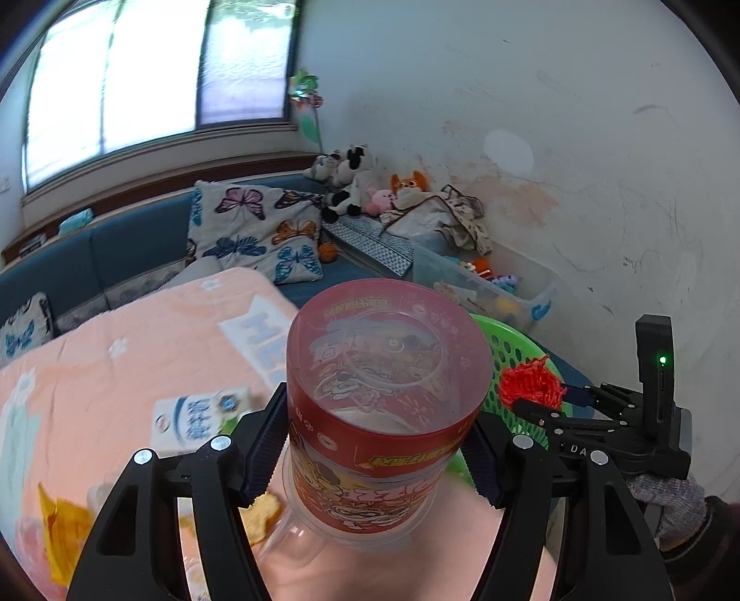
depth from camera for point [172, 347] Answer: 0.339 meters.
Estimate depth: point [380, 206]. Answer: 1.141 meters.
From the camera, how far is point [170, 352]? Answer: 0.330 meters.
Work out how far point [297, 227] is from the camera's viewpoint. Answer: 1.170 meters.
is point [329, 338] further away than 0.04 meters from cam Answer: Yes.
